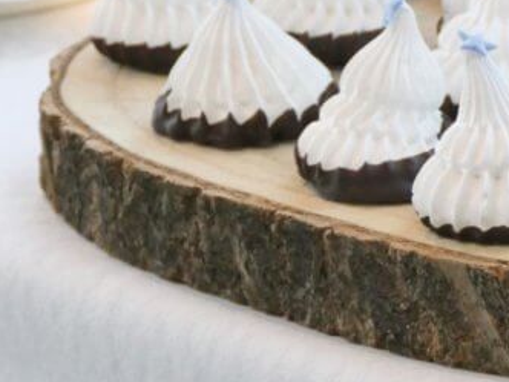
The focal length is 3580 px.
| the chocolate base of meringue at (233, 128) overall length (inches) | 1.6 |
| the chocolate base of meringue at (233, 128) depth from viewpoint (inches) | 35.6 |
